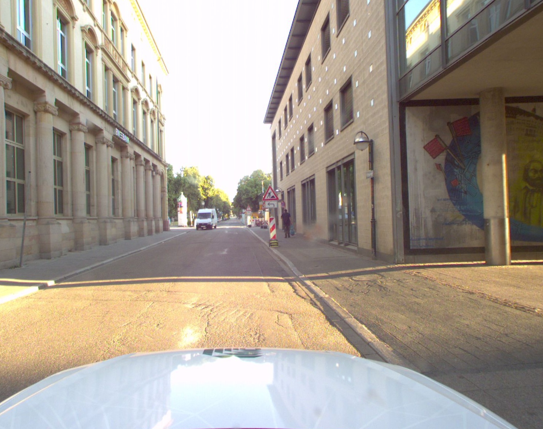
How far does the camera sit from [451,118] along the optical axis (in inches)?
392

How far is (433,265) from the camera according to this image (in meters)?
9.28

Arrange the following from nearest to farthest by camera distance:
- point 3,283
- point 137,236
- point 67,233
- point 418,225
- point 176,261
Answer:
point 3,283, point 418,225, point 176,261, point 67,233, point 137,236

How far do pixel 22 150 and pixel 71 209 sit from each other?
12.9ft

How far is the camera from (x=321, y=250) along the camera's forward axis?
542 inches

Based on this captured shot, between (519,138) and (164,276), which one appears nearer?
(164,276)

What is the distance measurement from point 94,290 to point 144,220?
20.2 m

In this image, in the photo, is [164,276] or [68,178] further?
[68,178]

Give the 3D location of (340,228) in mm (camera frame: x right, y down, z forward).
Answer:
(2890, 599, 16197)

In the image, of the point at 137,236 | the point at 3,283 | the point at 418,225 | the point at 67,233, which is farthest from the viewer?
the point at 137,236

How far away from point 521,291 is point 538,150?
557cm

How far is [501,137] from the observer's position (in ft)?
30.3

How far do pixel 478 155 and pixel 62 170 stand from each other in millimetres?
15822

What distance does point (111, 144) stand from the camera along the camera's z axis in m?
19.8

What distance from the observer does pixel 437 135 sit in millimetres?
9857

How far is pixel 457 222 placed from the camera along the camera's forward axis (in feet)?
32.5

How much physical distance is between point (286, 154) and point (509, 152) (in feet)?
61.6

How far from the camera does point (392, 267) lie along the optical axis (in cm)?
921

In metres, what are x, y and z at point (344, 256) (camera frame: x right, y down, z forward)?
(2.24, 1.31, 11.75)

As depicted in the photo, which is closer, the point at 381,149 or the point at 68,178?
the point at 381,149

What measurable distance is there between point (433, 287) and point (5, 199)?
38.7 feet

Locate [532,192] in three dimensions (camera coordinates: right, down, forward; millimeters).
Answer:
(6618, -550, 10149)

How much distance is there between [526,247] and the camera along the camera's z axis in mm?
10113
